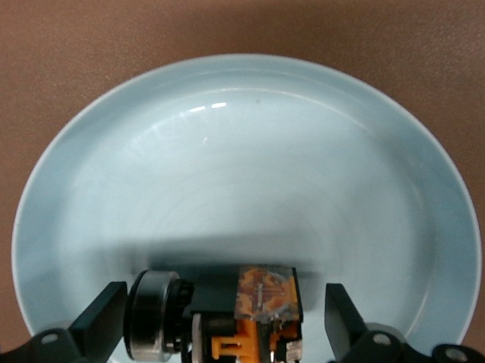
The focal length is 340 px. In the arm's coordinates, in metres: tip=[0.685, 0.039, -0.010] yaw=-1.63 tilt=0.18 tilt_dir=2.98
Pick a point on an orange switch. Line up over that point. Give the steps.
Orange switch: at (258, 318)
Spot straight below the gripper: (226, 301)
Offset right in the image: about 0.016 m
Offset up in the image: about 0.023 m (as if seen from straight overhead; perspective puts the point's pixel below the landing spot)
Image right, in the arm's axes = (cos(yaw), sin(yaw)) = (cos(-1.63), sin(-1.63)) = (-0.059, -0.998)
Image up, in the arm's axes = (-sin(yaw), cos(yaw)) = (0.998, -0.059)
Move = offset right * image right + offset up * image up = 0.016 * (-0.059, -0.998) + 0.023 * (0.998, -0.059) = (0.022, -0.017) m
New position = tip + move = (0.685, 0.039) + (0.022, -0.017) = (0.707, 0.022) m
Length of the move = sqrt(0.022^2 + (-0.017)^2) = 0.028 m
Lined up to begin with (within 0.02 m)? 0.028 >= 0.02, so no
